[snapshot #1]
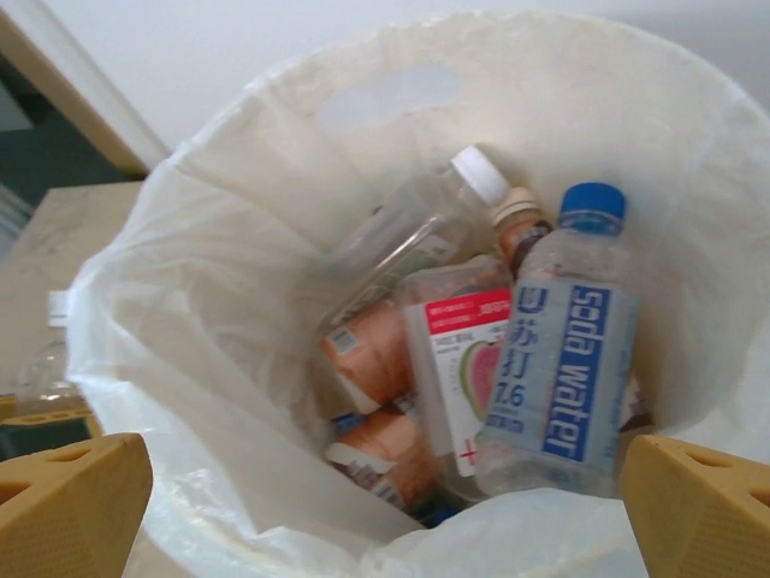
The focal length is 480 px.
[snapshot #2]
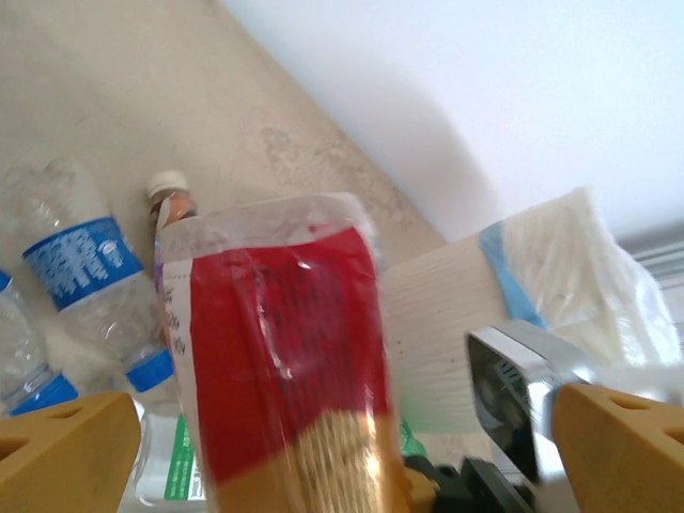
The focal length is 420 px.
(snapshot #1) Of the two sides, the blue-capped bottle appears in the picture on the right.
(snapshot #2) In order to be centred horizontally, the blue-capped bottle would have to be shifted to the right.
